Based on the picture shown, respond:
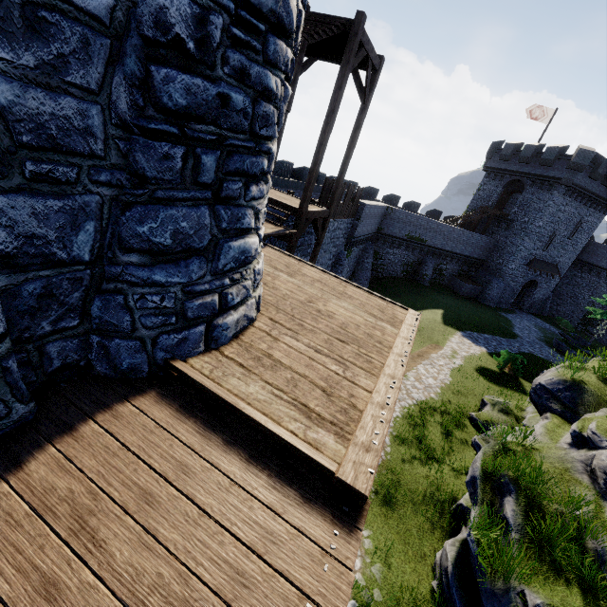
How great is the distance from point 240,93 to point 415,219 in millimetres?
30990

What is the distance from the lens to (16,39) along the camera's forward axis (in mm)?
1653

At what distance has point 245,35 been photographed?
266 cm

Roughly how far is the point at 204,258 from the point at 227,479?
7.23 feet

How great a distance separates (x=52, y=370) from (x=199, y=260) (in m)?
1.66

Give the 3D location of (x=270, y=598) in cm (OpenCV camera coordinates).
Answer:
(-21, 185, 190)

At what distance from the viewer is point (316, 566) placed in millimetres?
2129

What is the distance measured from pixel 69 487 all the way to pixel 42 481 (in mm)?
182

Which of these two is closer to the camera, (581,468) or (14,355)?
(14,355)

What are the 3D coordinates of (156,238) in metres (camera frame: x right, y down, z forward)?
(-1.36, -0.60, 2.82)

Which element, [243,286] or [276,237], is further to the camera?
[276,237]

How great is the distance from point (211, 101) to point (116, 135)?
2.77 feet

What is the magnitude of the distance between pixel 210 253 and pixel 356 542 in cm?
305

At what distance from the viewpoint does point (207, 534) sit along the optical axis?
2100mm

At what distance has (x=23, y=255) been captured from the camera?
6.97 ft

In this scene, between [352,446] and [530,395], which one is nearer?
[352,446]

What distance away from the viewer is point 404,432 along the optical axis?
11688mm

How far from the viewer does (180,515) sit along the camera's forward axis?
7.06 ft

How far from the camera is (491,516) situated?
652cm

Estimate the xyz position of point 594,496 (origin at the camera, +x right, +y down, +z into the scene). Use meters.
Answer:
(5.90, 3.91, 6.16)

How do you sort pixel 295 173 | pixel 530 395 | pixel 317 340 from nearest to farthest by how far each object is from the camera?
pixel 317 340 → pixel 530 395 → pixel 295 173

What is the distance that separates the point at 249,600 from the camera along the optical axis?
1.86m

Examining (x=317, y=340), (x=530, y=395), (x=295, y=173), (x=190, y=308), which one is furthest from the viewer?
(x=295, y=173)
